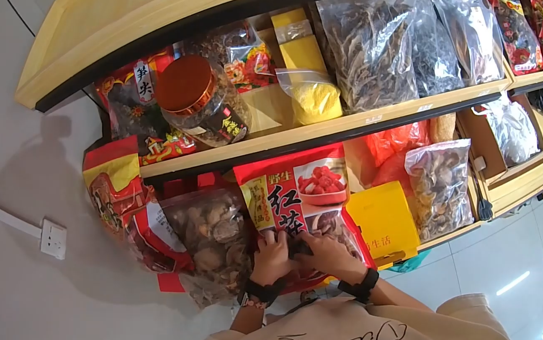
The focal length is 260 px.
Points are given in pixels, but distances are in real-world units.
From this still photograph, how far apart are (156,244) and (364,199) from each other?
0.545 metres

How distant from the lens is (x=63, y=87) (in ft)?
1.147

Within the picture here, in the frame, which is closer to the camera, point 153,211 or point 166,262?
point 166,262

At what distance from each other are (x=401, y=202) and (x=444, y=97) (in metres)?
0.285

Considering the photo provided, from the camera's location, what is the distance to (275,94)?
0.633 m

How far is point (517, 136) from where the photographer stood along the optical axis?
60.6 centimetres

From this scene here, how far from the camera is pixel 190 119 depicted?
49.5cm

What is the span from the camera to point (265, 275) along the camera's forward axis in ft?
1.491

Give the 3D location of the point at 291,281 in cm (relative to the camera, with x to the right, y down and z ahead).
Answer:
(4.2, 25.1, 53.8)

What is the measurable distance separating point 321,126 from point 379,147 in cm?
36.0

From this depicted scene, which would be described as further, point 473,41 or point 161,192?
point 161,192

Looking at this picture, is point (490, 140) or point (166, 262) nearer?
point (166, 262)

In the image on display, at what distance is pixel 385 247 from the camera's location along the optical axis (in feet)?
1.873

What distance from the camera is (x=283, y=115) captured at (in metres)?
0.619

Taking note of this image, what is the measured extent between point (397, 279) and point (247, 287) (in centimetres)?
111.9

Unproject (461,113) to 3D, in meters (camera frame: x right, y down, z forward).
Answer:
(0.745, -0.197, 0.787)

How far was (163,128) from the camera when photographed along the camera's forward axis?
60.3 cm

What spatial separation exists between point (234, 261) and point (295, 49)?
522 millimetres

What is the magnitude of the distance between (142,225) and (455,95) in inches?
33.63

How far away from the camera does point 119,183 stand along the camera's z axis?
514mm

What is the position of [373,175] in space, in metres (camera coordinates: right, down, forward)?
(0.372, 0.025, 0.896)
